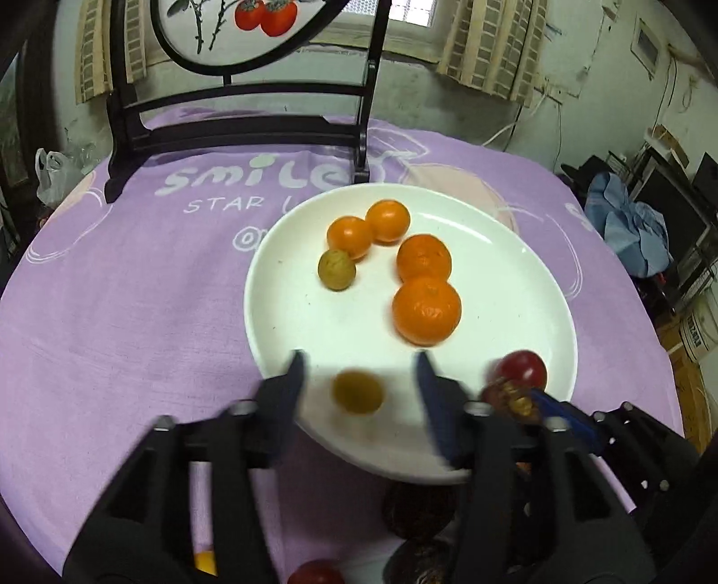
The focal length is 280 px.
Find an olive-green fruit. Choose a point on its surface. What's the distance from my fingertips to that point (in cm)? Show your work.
Where the fingertips would meet: at (358, 358), depth: about 13.1 cm
Olive-green fruit: at (336, 270), depth: about 19.1 cm
Forward = object depth - fingertip depth = 19.1 - 13.1 = 6.0 cm
Right of the fingertips: about -1.5 cm
Down from the fingertips: about -4.6 cm
Straight-line distance = sqrt(forward^2 + right^2 + down^2) = sqrt(6.0^2 + (-1.5)^2 + (-4.6)^2) = 7.7 cm
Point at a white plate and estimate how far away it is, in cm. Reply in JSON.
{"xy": [552, 288], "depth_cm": 20.9}
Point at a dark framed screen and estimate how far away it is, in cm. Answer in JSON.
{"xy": [247, 131], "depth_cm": 29.2}
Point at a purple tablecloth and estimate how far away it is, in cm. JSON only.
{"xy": [134, 292], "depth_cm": 17.2}
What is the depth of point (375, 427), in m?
0.145
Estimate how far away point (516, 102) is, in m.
0.629
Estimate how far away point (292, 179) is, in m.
0.287
